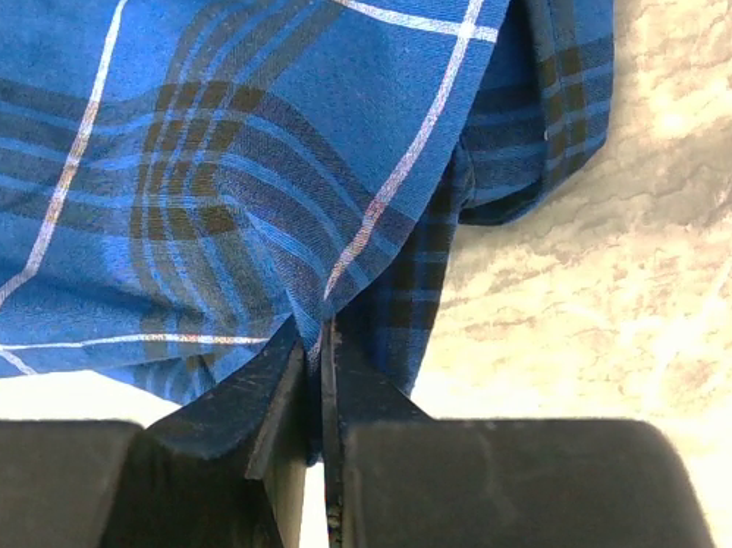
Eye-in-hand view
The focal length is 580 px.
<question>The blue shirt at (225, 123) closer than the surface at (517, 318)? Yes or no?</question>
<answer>yes</answer>
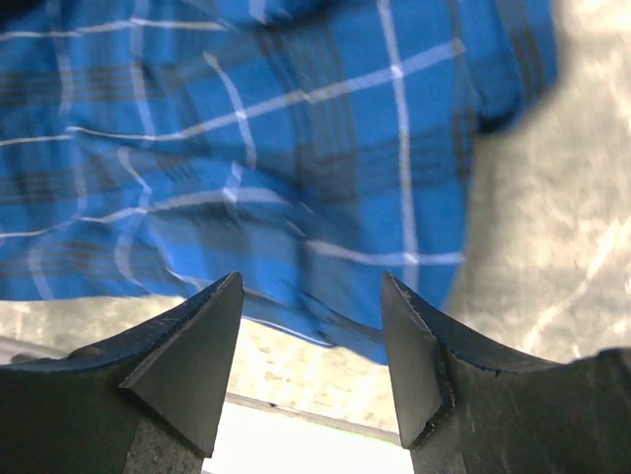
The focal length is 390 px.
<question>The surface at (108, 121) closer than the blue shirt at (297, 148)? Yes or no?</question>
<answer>no</answer>
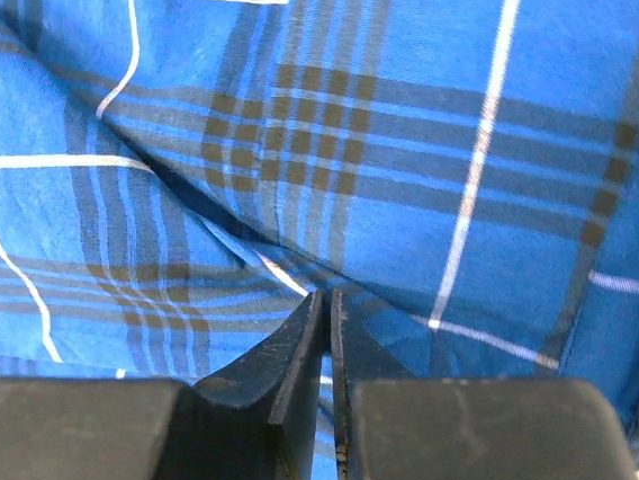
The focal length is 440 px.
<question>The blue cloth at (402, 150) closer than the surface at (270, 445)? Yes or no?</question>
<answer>no</answer>
